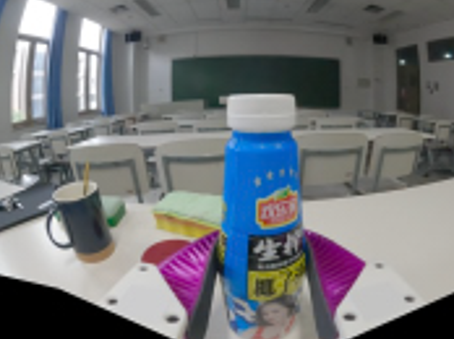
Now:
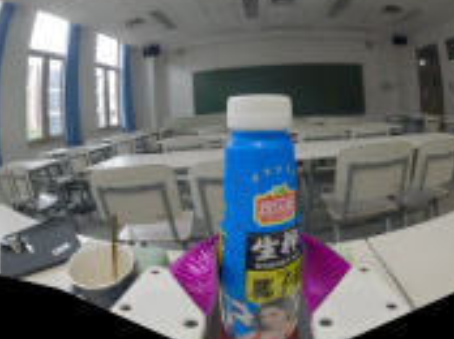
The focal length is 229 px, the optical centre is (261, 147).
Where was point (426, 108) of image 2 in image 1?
[402, 106]
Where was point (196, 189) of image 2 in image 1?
[163, 166]
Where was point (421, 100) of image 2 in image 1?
[397, 98]
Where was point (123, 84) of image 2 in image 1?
[104, 69]
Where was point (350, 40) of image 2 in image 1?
[330, 35]
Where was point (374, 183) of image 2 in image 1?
[326, 170]
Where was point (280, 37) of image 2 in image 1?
[260, 29]
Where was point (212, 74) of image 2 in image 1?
[191, 61]
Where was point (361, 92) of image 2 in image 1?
[337, 87]
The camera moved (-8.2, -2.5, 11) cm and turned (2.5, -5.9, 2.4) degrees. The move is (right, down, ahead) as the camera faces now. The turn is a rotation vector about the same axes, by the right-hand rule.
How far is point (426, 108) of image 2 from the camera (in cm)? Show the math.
Match in image 1: (402, 106)
Lens distortion: too large to triangulate
Estimated depth ≈ 510.8 cm
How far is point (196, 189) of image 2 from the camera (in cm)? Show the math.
Match in image 1: (163, 166)
Lens distortion: too large to triangulate
Estimated depth ≈ 93.3 cm
